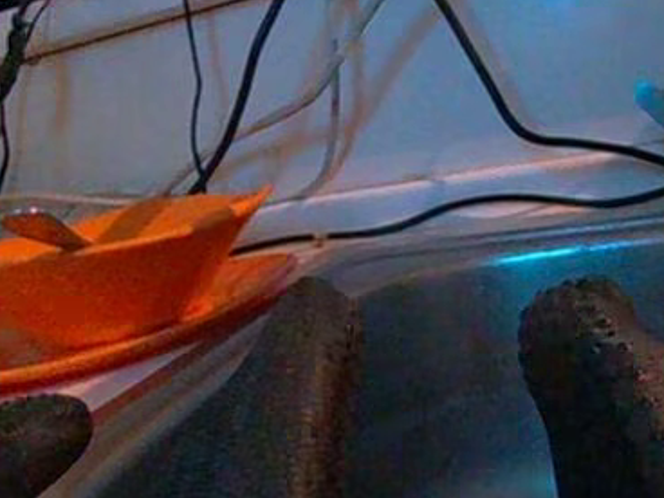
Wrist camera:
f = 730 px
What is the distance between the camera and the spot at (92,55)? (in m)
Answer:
Around 0.614m.
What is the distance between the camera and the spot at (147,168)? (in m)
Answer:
Around 0.624m.
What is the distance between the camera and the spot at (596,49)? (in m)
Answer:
Around 0.458m.
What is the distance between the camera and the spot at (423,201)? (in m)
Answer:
Around 0.544m.
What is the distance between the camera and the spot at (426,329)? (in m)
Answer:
Around 0.439m.
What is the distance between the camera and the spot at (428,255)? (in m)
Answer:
Around 0.466m.
